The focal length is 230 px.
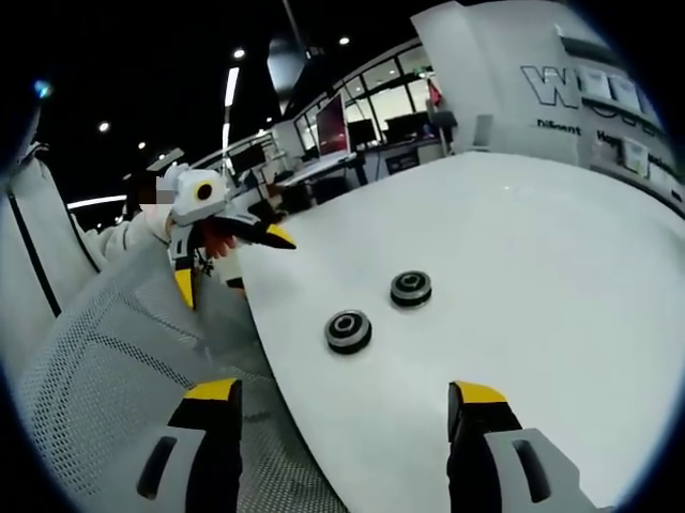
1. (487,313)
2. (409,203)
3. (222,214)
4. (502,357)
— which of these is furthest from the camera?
(409,203)

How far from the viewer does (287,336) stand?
242 millimetres

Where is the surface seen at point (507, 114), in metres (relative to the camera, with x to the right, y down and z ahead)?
(1.491, -1.429, 1.315)

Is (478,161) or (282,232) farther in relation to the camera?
(478,161)

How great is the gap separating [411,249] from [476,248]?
9.3 cm

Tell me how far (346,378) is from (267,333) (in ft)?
0.41

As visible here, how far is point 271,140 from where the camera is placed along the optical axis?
4270 mm

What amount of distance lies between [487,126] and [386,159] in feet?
3.69

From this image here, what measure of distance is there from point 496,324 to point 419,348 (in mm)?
75

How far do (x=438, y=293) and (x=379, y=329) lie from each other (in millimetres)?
74

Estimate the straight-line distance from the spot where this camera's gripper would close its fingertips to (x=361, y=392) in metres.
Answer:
0.05

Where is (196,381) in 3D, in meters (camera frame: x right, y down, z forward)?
(-0.141, 0.105, 0.161)

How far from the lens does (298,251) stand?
42.2 centimetres

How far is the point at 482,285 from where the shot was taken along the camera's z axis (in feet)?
0.69

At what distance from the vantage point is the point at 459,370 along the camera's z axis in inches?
5.83

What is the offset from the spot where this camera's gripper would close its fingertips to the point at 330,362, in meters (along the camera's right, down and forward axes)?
(-0.019, 0.024, 0.070)

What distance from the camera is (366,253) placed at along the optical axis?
1.108 ft

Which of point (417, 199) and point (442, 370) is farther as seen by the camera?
point (417, 199)

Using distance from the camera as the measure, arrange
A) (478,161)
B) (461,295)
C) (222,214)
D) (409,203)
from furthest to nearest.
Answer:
(478,161) > (409,203) > (222,214) > (461,295)

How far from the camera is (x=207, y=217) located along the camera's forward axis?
27.3 cm

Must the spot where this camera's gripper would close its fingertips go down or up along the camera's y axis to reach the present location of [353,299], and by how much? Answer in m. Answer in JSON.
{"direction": "up", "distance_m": 0.027}

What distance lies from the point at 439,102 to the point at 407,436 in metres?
2.87

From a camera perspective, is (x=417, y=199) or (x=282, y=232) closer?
(x=282, y=232)

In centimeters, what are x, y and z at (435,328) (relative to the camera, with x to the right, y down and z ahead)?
(8.1, 5.4, 19.0)

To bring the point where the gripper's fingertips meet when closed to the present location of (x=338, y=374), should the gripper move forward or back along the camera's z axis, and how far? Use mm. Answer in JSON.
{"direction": "forward", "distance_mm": 57}

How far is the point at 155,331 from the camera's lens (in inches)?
6.11

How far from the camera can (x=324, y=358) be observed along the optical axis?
0.20 meters
